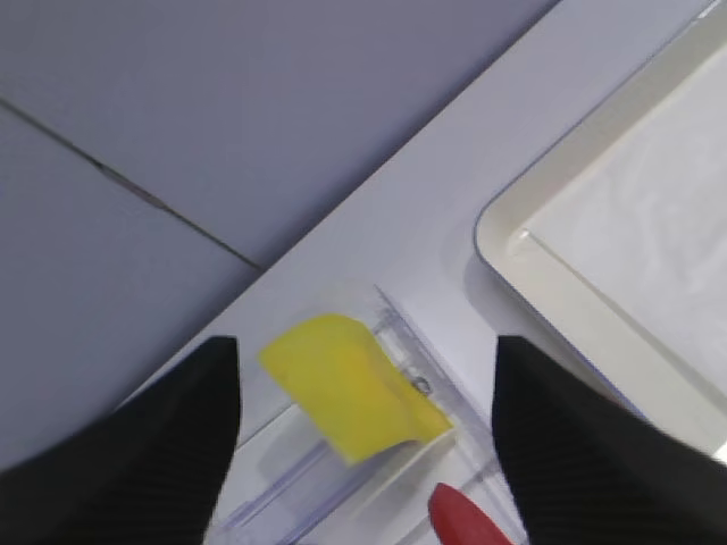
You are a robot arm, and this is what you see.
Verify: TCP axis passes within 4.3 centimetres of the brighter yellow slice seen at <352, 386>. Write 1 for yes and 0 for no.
0
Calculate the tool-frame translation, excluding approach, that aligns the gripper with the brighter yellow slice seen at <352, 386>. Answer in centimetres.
1 centimetre to the left, 8 centimetres down
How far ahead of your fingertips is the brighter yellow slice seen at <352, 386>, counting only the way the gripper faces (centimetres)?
11 centimetres
